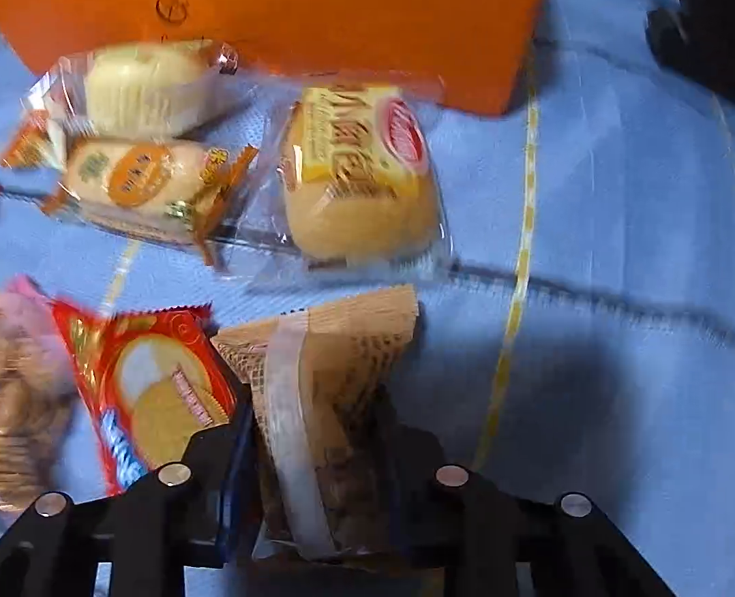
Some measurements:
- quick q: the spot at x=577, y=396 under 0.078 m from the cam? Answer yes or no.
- No.
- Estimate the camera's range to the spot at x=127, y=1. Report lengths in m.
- 0.141 m.
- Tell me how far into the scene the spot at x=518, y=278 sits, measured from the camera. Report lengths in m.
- 0.151 m.
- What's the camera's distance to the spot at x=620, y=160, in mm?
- 170 mm.
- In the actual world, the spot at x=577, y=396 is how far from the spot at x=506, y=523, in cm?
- 8.7 cm.
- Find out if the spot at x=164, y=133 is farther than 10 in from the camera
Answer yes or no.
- No.
